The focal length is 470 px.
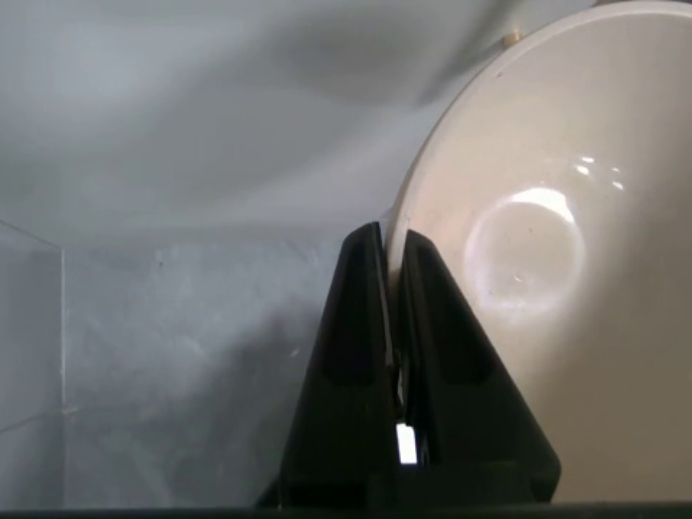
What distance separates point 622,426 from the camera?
0.533 feet

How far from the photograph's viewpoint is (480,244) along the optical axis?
6.65 inches

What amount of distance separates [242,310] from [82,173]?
418 mm

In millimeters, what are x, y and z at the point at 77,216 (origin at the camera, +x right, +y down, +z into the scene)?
(-267, -42, 467)

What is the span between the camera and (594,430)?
0.534 ft

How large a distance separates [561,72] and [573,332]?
3.77 inches

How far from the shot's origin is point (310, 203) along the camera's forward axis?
0.510 metres

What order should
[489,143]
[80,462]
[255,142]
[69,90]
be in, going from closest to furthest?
1. [489,143]
2. [69,90]
3. [255,142]
4. [80,462]

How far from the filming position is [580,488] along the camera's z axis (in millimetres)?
150

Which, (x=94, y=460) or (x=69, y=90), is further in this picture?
(x=94, y=460)

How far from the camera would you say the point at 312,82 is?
26.3 cm

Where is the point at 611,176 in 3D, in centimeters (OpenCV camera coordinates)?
(9.6, -3.0, 16.7)

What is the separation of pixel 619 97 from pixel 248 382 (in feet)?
2.233

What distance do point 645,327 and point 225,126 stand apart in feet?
0.844

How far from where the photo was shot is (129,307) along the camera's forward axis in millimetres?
708

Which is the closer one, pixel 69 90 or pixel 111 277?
pixel 69 90

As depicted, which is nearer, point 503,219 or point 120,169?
point 503,219

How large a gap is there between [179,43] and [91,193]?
0.240 metres

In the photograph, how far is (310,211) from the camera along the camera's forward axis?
1.792 ft

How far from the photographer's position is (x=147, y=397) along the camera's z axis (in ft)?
2.291

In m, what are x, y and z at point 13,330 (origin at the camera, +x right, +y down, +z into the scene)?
(-0.390, 0.084, 0.549)

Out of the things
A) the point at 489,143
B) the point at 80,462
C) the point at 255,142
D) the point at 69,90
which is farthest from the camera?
the point at 80,462

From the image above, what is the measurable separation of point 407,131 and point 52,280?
0.570 meters
